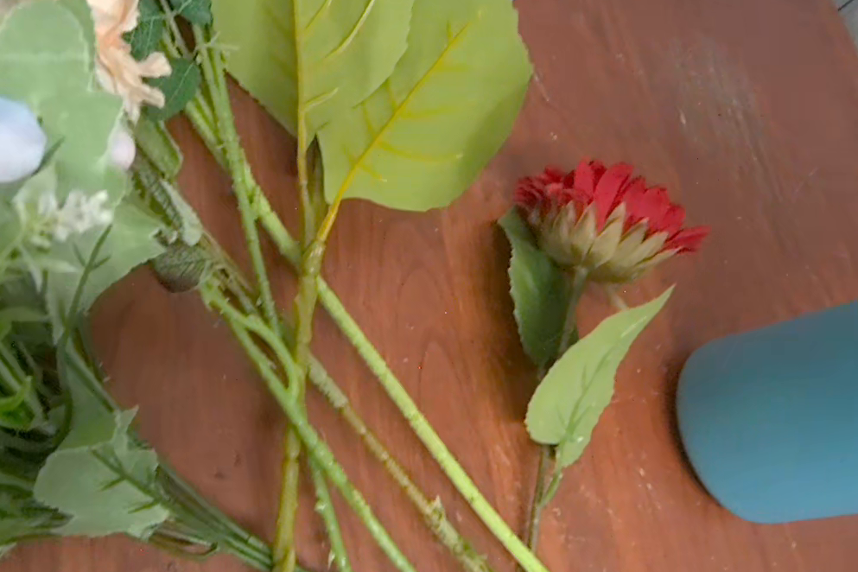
The width of the red flower is 7.0 centimetres.
